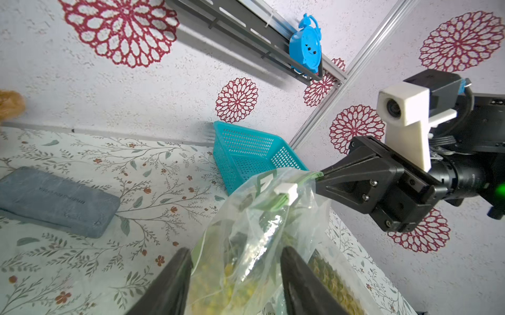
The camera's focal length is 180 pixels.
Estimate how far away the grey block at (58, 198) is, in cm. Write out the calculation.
Real size ≈ 8.1 cm
Edges: (51, 227), (63, 178)
Apparent size = √((63 - 51)² + (227 - 178)²) = 50 px
Depth = focal length · real size / apparent size = 180 · 8.1 / 50 = 29.2 cm
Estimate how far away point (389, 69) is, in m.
0.69
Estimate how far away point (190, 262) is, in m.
0.09
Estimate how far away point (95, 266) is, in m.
0.28
